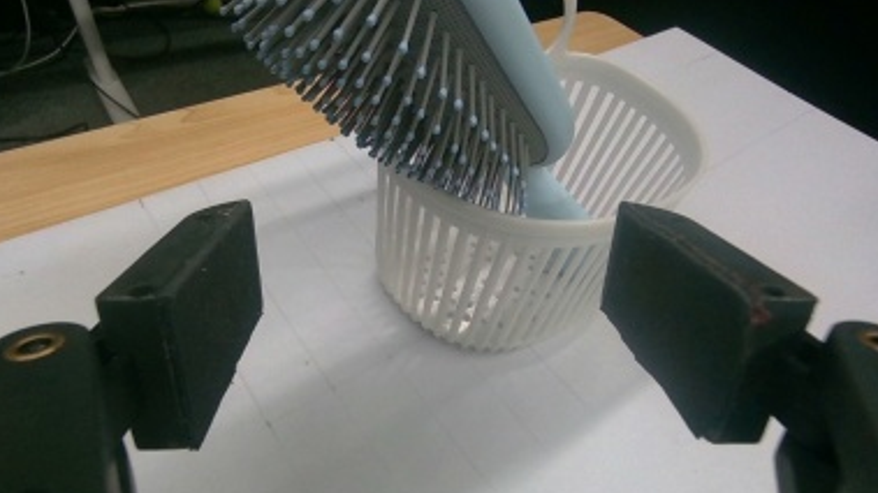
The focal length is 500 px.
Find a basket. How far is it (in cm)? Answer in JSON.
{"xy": [494, 276], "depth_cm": 18.8}
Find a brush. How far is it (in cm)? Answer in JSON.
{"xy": [420, 65], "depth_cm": 10.6}
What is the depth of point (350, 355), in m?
0.229
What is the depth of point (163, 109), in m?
1.394
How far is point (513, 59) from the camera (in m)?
0.123
